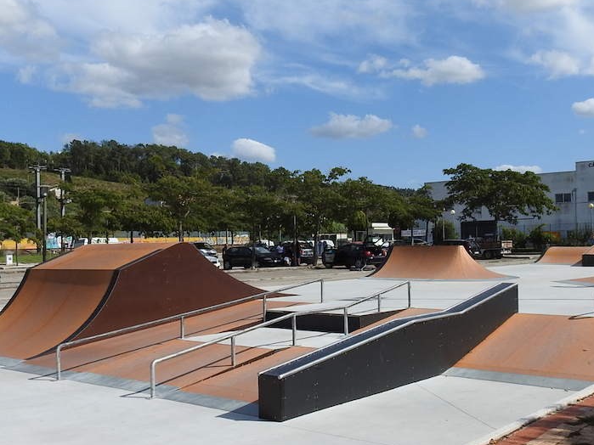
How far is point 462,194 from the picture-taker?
4833 centimetres

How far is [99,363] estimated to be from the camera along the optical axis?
10.3 m

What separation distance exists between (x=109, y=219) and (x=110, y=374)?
38.2 m

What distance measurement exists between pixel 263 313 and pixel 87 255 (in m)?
4.81

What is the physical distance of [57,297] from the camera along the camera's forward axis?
13484 mm

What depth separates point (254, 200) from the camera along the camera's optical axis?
146 ft

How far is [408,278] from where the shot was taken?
21.0m

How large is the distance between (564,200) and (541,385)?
59780mm

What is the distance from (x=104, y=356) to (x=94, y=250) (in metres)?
5.14

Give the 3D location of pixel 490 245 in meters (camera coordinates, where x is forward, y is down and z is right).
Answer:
(41.78, 1.52, 12.53)

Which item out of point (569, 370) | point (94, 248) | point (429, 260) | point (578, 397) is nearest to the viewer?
point (578, 397)

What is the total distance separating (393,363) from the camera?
7795 millimetres

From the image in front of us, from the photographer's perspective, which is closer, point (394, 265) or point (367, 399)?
point (367, 399)

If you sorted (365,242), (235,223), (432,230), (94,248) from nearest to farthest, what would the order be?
(94,248) → (365,242) → (235,223) → (432,230)

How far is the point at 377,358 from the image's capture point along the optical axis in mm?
7602

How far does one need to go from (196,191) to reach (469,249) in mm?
17413

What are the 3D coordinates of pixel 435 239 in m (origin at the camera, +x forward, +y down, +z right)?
(67.66, 1.73, 14.41)

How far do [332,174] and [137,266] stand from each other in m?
34.2

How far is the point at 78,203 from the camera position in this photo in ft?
149

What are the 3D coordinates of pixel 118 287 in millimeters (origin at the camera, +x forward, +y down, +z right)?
(12419, 1180, -3203)

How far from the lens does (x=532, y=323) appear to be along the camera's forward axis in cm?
974

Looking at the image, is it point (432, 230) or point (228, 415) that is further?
point (432, 230)

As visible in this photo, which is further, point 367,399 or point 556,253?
point 556,253
